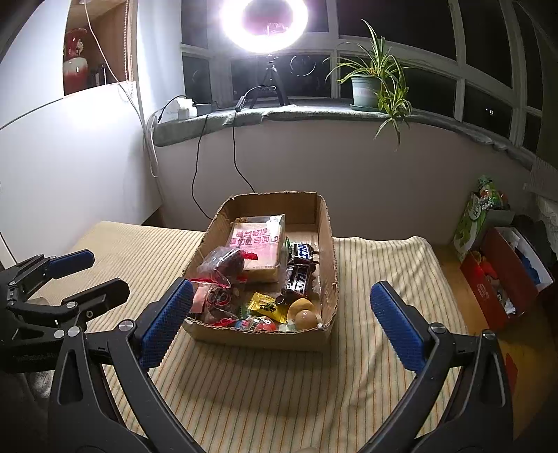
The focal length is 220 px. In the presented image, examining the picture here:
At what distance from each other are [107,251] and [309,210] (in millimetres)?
454

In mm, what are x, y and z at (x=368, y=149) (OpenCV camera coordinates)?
(255, -202, 558)

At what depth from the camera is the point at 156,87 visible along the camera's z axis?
63.3cm

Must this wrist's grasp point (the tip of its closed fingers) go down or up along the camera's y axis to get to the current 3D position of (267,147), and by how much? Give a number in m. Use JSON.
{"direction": "up", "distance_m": 0.249}

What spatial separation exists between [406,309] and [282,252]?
235 millimetres

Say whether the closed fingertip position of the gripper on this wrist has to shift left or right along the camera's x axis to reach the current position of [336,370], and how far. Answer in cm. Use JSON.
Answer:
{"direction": "right", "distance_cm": 5.9}

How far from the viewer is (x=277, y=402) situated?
0.158 metres

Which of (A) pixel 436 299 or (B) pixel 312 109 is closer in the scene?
(A) pixel 436 299

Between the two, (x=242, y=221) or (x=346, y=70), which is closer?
(x=242, y=221)

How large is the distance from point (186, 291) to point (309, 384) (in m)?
0.173

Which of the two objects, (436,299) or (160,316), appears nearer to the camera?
(160,316)

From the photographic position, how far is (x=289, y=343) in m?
0.184

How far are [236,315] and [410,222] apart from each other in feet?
2.201

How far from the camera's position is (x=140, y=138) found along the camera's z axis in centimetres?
63.1

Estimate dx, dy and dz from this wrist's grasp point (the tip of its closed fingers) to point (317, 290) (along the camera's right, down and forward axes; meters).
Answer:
(0.049, 0.058, 0.143)

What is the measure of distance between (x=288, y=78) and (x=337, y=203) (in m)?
0.978

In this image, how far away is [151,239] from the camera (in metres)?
0.397

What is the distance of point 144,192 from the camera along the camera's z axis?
69.7 centimetres

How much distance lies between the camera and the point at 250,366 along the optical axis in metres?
0.196

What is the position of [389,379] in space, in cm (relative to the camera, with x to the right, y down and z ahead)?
(11.8, 17.3, 16.2)

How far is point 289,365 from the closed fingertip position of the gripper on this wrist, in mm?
139

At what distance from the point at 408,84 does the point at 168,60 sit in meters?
1.353

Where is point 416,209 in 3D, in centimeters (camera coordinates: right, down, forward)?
(46.3, -3.3, 62.6)

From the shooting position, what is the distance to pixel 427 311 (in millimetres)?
221

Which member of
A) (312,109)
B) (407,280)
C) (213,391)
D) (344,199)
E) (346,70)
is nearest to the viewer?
(213,391)

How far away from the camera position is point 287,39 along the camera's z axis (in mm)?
514

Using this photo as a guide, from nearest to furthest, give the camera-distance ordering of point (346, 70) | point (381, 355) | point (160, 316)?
1. point (160, 316)
2. point (381, 355)
3. point (346, 70)
